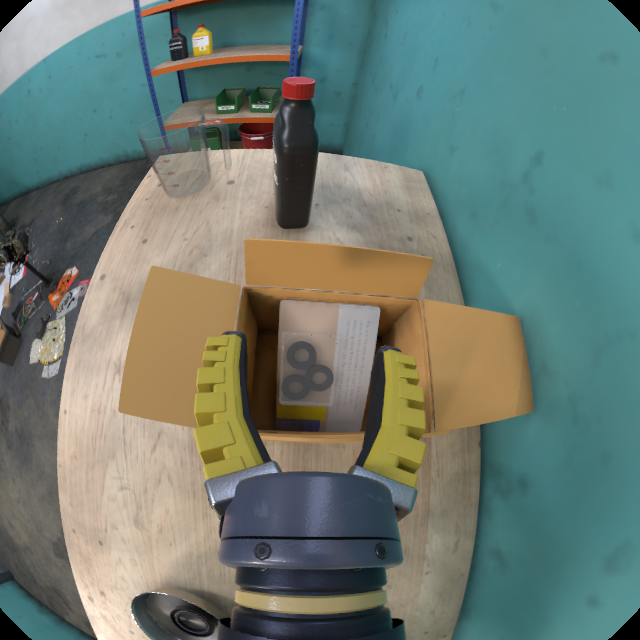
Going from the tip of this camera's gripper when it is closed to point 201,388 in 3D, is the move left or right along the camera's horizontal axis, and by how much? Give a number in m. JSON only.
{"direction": "left", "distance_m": 0.041}

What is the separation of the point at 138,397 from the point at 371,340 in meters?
0.220

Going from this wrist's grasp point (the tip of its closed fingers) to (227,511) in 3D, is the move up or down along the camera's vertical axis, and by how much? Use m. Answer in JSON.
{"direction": "down", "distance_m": 0.025}

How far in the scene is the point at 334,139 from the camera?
1769 mm

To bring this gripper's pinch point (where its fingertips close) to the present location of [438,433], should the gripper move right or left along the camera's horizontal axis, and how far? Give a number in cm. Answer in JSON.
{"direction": "right", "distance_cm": 8.9}

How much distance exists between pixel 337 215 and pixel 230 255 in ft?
0.634

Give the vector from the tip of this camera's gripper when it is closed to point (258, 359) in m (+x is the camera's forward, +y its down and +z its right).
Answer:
(0.193, 0.024, -0.072)

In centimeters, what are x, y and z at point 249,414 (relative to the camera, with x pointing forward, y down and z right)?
(8.3, 3.2, -2.4)

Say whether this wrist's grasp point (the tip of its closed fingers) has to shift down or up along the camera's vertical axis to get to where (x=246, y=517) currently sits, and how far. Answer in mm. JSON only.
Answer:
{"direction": "down", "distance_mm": 20}

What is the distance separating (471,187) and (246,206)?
0.395 meters

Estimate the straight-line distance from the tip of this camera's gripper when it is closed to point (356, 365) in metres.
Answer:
0.157

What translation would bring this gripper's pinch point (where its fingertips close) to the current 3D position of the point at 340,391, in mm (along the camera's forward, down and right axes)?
(155, 53, 26)

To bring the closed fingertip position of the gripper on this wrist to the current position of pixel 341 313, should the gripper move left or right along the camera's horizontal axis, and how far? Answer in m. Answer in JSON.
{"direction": "right", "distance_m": 0.025}

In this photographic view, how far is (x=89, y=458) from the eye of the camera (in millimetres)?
225

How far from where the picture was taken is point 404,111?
0.598 metres

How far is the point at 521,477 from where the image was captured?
21.0cm

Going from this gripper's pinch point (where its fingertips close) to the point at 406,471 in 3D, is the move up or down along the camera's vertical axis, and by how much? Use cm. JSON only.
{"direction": "down", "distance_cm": 2.2}

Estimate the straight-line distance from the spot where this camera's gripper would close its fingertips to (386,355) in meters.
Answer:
0.037

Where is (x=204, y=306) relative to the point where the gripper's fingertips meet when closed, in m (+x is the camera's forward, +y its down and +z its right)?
(0.081, -0.036, -0.092)

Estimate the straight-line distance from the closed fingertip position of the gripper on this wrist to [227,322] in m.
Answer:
0.117
